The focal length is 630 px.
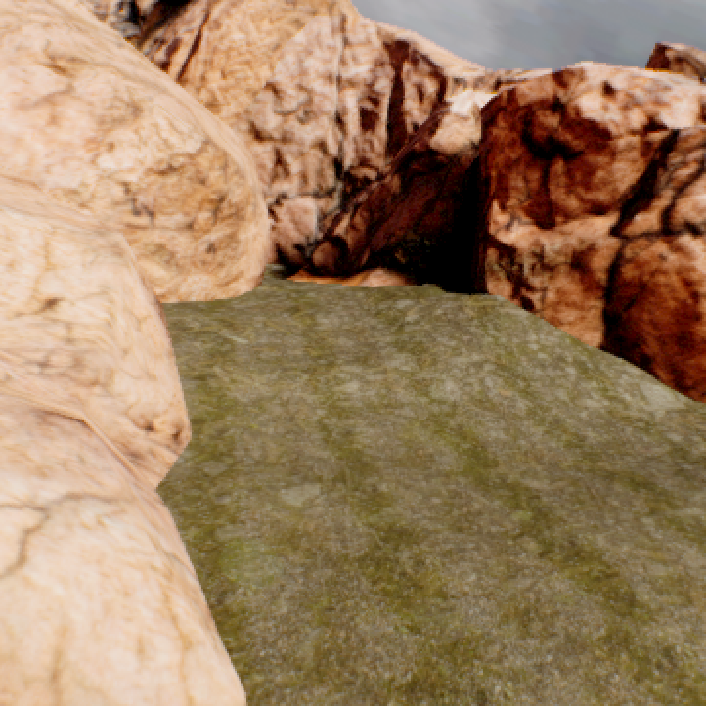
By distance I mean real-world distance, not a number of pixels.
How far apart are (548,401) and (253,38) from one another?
5329 centimetres

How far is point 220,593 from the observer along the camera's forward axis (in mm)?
10345

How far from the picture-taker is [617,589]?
10210 millimetres

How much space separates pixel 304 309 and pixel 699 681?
63.2 feet

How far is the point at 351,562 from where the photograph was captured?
439 inches

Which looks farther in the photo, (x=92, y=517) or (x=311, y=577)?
(x=311, y=577)

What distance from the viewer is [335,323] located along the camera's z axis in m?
24.1

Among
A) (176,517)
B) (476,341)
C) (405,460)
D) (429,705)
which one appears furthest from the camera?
(476,341)

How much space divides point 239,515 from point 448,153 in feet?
90.1

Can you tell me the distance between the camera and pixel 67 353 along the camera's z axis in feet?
43.1

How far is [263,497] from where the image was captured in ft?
43.2

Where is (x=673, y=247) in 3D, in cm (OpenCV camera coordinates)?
(1167, -385, 2112)

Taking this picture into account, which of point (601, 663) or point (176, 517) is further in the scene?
point (176, 517)

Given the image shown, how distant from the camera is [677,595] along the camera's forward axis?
1017cm

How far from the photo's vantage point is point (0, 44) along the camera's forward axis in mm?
24718

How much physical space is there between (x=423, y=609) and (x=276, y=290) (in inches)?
847

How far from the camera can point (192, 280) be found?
2535 centimetres

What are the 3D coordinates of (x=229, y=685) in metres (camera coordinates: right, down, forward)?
(-1.46, 4.14, 8.17)

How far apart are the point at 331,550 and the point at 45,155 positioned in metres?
18.3

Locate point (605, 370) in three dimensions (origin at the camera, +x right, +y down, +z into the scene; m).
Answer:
(9.18, 0.64, 21.48)

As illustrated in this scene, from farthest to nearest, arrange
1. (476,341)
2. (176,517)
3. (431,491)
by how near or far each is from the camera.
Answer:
(476,341) > (431,491) > (176,517)

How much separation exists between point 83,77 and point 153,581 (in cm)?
2129
